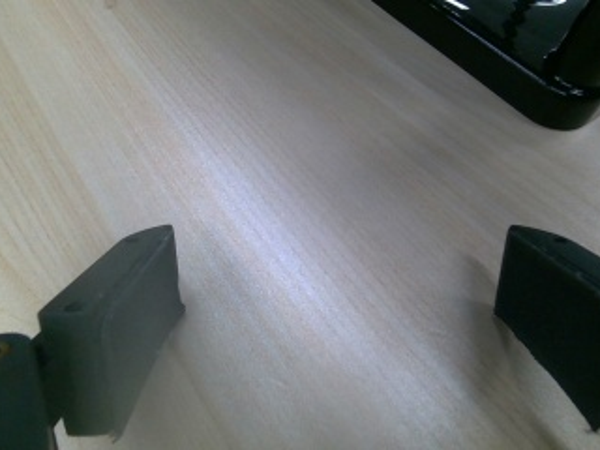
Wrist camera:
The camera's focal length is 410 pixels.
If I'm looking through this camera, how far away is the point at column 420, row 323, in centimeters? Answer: Around 10.0 cm.
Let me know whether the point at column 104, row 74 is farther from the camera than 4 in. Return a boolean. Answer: True
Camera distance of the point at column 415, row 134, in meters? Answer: Around 0.128 m.
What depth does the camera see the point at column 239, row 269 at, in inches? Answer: Around 4.2 in.
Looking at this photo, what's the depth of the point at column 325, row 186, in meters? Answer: Around 0.119 m.
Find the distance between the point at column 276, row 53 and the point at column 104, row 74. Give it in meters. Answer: Around 0.062 m.
